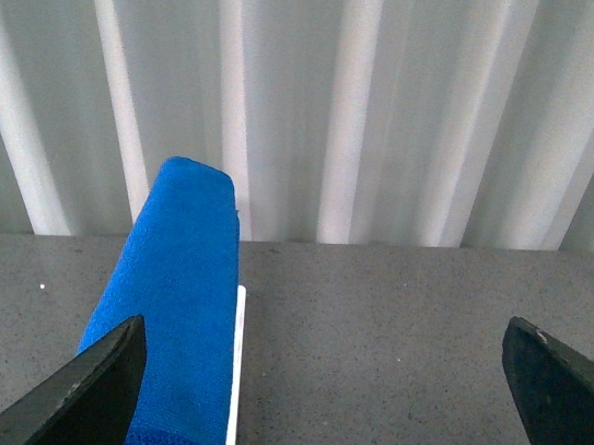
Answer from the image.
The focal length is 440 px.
Input: As seen in the photo, which lies farther from the camera: the point at <571, 38> or the point at <115, 197>? Answer in a sentence.
Output: My answer is the point at <115, 197>.
Input: As seen in the photo, which lies farther from the camera: the point at <53, 362> or the point at <91, 106>? Answer in a sentence.
Output: My answer is the point at <91, 106>.
Input: As seen in the photo, which lies farther from the camera: the point at <73, 313> or the point at <432, 174>? Answer in a sentence.
Output: My answer is the point at <432, 174>.
